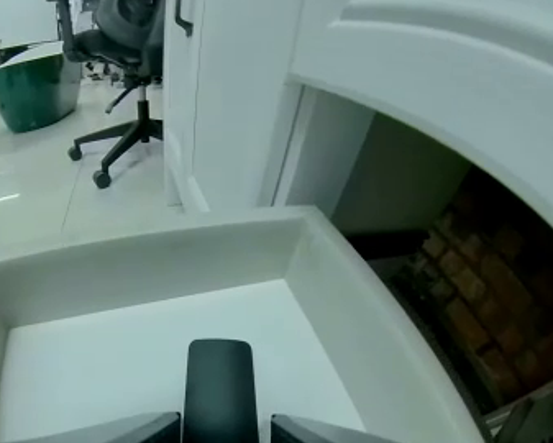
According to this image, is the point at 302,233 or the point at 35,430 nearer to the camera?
the point at 35,430

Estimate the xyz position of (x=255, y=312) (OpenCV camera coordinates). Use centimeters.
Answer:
(-1.3, 6.1, 15.9)

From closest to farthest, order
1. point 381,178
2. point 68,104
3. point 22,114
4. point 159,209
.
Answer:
point 381,178 < point 159,209 < point 22,114 < point 68,104

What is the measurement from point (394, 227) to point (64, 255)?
304mm

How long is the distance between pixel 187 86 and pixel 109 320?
38.8 cm

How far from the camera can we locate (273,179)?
0.184m

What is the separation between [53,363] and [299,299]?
0.554 feet

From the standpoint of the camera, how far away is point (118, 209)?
2.368 ft

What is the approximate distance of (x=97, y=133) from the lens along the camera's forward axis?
974 millimetres

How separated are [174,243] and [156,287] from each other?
3.5 cm

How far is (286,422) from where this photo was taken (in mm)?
75

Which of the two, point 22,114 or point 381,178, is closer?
point 381,178

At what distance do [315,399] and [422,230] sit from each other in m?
0.277

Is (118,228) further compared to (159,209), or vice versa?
(159,209)

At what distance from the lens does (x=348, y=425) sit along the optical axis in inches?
4.42

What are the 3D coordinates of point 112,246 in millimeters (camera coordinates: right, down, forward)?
(-85, 9, 111)

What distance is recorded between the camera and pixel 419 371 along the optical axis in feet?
0.315

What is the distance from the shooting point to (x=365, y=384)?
12.0 centimetres

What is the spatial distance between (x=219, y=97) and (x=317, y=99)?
0.143 meters

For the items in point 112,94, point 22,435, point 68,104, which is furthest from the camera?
point 112,94

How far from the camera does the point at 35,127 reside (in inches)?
53.07

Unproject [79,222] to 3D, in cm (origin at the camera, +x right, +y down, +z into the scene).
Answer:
(-60.5, -3.3, 63.6)

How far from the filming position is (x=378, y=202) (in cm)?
24.3
